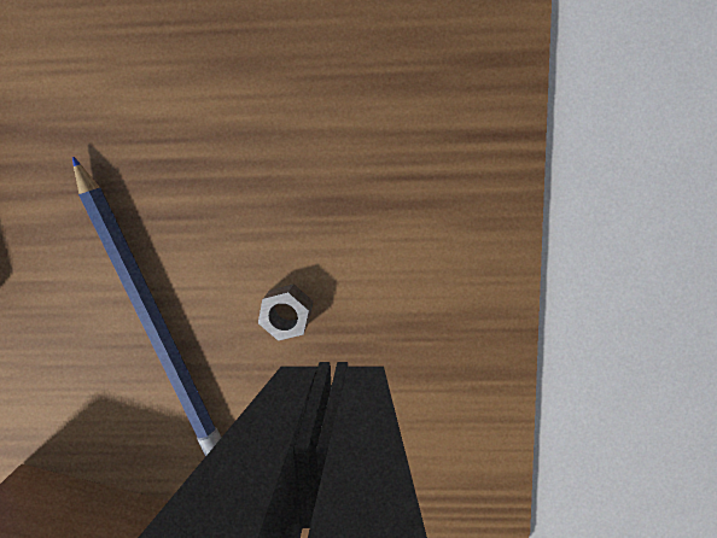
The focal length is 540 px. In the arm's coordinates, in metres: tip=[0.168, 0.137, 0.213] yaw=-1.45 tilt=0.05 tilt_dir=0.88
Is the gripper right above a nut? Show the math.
Nut: at (279, 322)
Where the gripper would land: (388, 217)
Offset right in the picture: about -0.047 m
Offset up in the picture: about -0.045 m
Picture right, in the arm's axes = (cos(yaw), sin(yaw)) = (cos(-1.45), sin(-1.45)) = (0.121, -0.993)
Picture up, in the arm's axes = (-sin(yaw), cos(yaw)) = (0.993, 0.121)
Move = offset right * picture right + offset up * picture up = -0.047 * (0.121, -0.993) + (-0.045) * (0.993, 0.121) = (-0.050, 0.041) m
New position = tip + move = (0.168, 0.137) + (-0.050, 0.041) = (0.118, 0.178) m
Distance to move = sqrt((-0.050)^2 + 0.041^2) = 0.065 m
Lined up (within 0.02 m)? 0.065 >= 0.02, so no
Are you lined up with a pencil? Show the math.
Pencil: at (145, 306)
Where the gripper would land: (388, 217)
Offset right in the picture: about -0.102 m
Offset up in the picture: about -0.036 m
Picture right, in the arm's axes = (cos(yaw), sin(yaw)) = (cos(-1.45), sin(-1.45)) = (0.121, -0.993)
Picture up, in the arm's axes = (-sin(yaw), cos(yaw)) = (0.993, 0.121)
Move = offset right * picture right + offset up * picture up = -0.102 * (0.121, -0.993) + (-0.036) * (0.993, 0.121) = (-0.048, 0.097) m
New position = tip + move = (0.168, 0.137) + (-0.048, 0.097) = (0.120, 0.234) m
Distance to move = sqrt((-0.048)^2 + 0.097^2) = 0.108 m
Lined up (within 0.02 m)? 0.108 >= 0.02, so no
